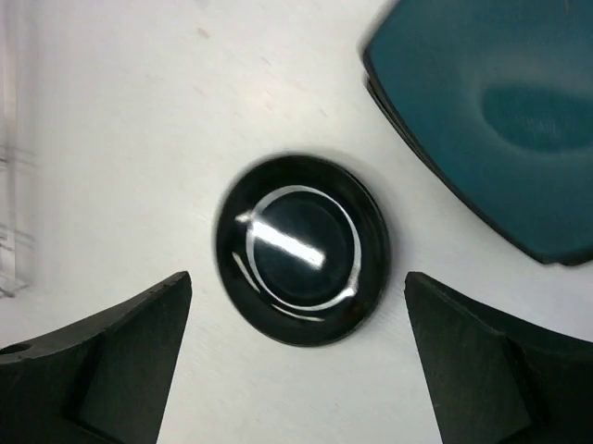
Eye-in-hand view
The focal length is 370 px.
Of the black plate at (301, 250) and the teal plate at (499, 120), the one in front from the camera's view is the teal plate.
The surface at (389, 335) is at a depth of 0.270 meters.
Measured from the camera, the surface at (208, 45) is 0.312 meters away.
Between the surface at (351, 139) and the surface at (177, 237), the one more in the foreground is the surface at (351, 139).
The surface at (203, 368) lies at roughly 0.356 meters from the camera.
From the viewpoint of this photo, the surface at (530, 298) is 0.227 meters away.
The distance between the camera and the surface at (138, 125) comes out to 0.358 meters.
